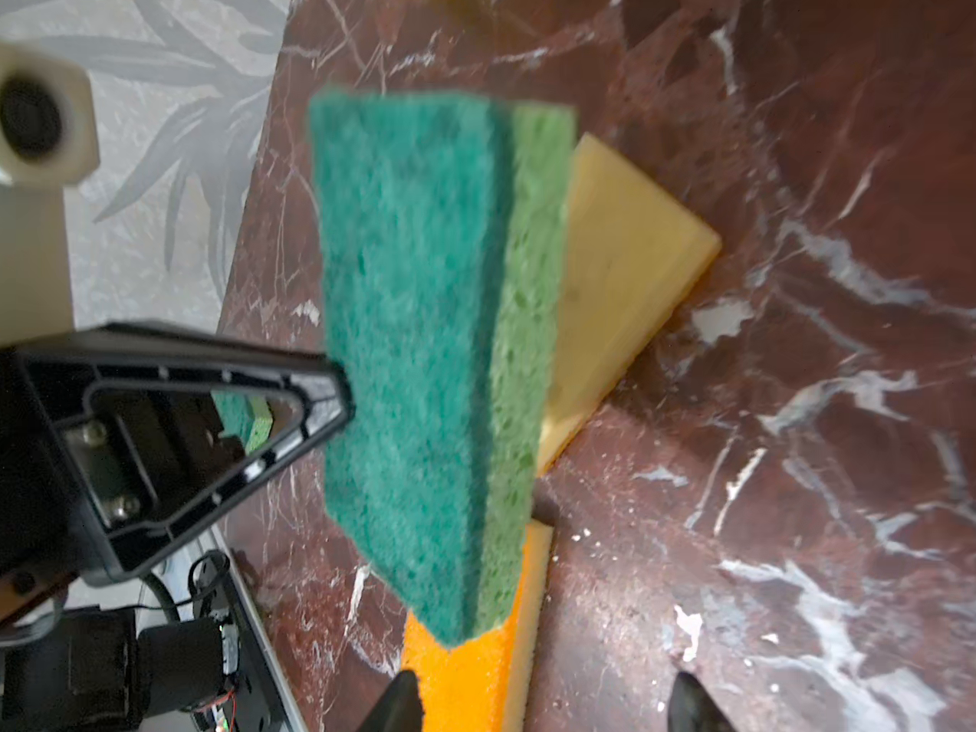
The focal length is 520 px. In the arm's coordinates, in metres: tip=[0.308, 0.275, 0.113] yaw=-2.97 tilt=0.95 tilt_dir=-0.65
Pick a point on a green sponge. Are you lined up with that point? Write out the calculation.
Green sponge: pixel (441, 172)
Going straight down, the gripper lands at: (749, 604)
Gap right in the picture ≈ -0.007 m
Gap up in the picture ≈ 0.093 m
Picture right, in the arm's axes = (cos(yaw), sin(yaw)) = (cos(-2.97), sin(-2.97)) = (-0.985, -0.171)
Picture up, in the arm's axes = (-sin(yaw), cos(yaw)) = (0.171, -0.985)
Move = gap right × picture right + gap up × picture up = -0.007 × (-0.985, -0.171) + 0.093 × (0.171, -0.985) = (0.023, -0.090) m
Goal = tip + move = (0.308, 0.275) + (0.023, -0.090) = (0.331, 0.185) m
Length of the move = √(0.023² + (-0.090)²) = 0.093 m
Lined up (within 0.02 m)? 0.093 ≥ 0.02, so no
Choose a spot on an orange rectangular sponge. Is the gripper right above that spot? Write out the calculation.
Orange rectangular sponge: pixel (476, 677)
Going straight down, the gripper lands at: (749, 604)
Gap right in the picture ≈ -0.112 m
Gap up in the picture ≈ -0.038 m
Picture right, in the arm's axes = (cos(yaw), sin(yaw)) = (cos(-2.97), sin(-2.97)) = (-0.985, -0.171)
Picture up, in the arm's axes = (-sin(yaw), cos(yaw)) = (0.171, -0.985)
Move = gap right × picture right + gap up × picture up = -0.112 × (-0.985, -0.171) + (-0.038) × (0.171, -0.985) = (0.104, 0.057) m
Goal = tip + move = (0.308, 0.275) + (0.104, 0.057) = (0.412, 0.332) m
Length of the move = √(0.104² + 0.057²) = 0.119 m
Lined up (within 0.02 m)? 0.119 ≥ 0.02, so no
